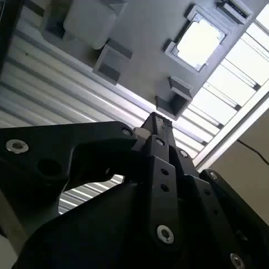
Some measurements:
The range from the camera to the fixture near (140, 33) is 11.0 in.
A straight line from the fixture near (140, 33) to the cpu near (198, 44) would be 2.9 in long.
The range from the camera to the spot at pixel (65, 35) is 9.9 in.
